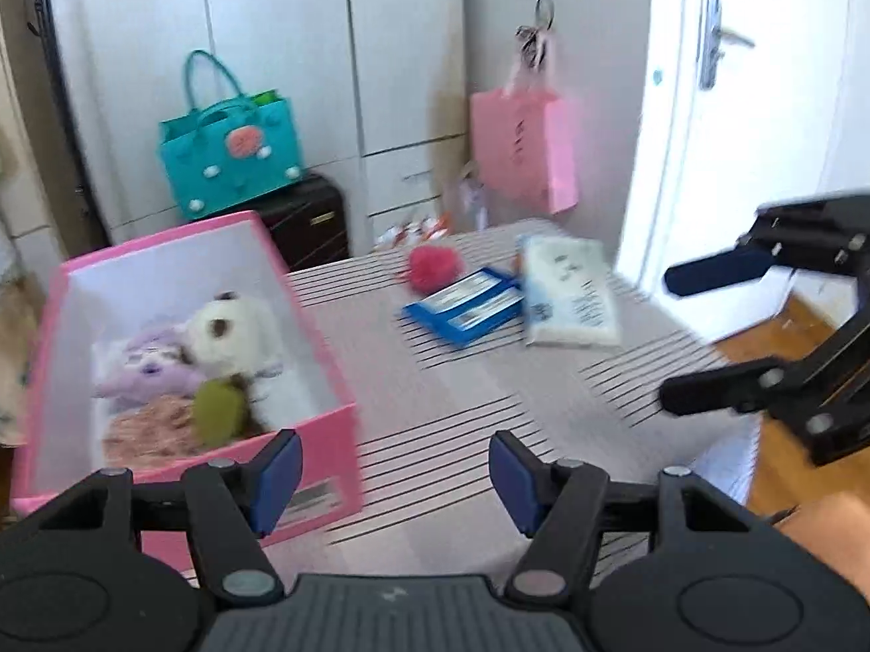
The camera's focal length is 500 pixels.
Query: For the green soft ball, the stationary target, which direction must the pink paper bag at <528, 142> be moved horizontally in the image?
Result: Left.
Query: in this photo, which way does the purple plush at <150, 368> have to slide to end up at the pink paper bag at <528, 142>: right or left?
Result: Right.
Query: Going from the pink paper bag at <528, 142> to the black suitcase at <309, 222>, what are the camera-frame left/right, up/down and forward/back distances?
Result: Left: 0.506 m, then down: 0.192 m, then forward: 0.032 m.
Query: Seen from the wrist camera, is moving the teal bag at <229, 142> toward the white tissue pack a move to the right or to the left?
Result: Right.
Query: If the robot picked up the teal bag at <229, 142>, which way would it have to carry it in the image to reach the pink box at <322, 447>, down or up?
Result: Down.
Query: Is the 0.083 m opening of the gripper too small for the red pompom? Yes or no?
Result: No.
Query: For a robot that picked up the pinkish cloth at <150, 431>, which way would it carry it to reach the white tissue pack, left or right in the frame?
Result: Right.
